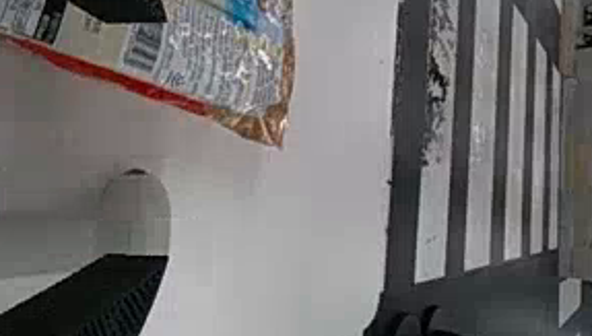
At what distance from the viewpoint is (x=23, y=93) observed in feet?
0.83

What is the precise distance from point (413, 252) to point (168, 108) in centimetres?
216.4

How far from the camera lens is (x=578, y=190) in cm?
608.3

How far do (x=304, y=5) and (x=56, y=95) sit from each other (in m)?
0.25

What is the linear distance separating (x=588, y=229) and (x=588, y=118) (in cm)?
170.0

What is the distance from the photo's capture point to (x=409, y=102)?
2227 mm

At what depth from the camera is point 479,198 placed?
122.12 inches

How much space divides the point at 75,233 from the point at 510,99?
3954 millimetres

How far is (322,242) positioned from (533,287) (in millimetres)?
4746

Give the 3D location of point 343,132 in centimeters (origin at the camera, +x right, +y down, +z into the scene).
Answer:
(5.2, -3.9, 48.4)

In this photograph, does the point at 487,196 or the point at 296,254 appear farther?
the point at 487,196

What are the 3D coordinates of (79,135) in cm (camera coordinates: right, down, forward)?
(-13.0, -2.0, 27.7)

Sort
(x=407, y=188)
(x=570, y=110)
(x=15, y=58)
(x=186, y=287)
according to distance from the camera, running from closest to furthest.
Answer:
(x=15, y=58)
(x=186, y=287)
(x=407, y=188)
(x=570, y=110)

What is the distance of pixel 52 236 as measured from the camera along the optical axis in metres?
0.27

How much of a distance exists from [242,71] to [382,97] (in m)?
0.29

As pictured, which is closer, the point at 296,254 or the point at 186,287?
the point at 186,287

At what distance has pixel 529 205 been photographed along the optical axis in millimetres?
4216

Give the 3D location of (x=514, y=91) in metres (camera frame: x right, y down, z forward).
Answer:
(1.924, -0.670, 3.773)

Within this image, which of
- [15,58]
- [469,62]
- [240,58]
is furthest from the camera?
[469,62]

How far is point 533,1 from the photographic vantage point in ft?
14.07

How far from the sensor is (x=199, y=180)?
1.130 ft

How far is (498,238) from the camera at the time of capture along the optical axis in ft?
11.27
